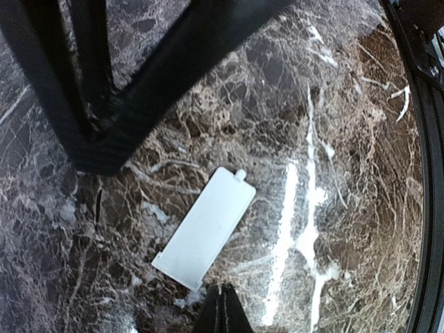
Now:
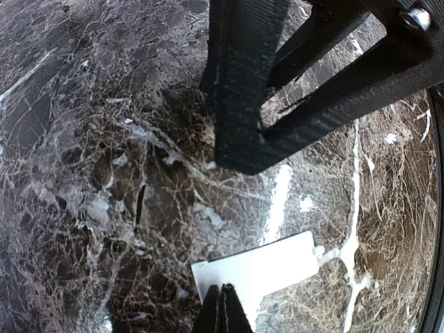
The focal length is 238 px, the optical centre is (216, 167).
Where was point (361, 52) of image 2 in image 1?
[320, 37]
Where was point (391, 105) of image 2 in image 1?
[356, 87]
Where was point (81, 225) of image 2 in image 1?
[56, 225]
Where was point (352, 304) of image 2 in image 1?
[317, 295]
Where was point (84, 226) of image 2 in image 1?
[58, 226]
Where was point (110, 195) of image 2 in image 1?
[76, 200]
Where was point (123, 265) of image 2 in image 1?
[88, 257]
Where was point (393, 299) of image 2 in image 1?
[372, 290]
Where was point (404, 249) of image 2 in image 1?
[380, 236]
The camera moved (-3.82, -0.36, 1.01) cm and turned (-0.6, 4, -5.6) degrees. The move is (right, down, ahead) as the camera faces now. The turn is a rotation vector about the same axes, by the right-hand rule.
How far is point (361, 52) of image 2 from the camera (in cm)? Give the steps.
In image 1: (320, 37)
Lens distortion: too large to triangulate
Estimated depth ≈ 15.8 cm
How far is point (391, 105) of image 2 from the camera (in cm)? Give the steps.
In image 1: (356, 87)
Lens distortion: too large to triangulate
Estimated depth ≈ 15.2 cm
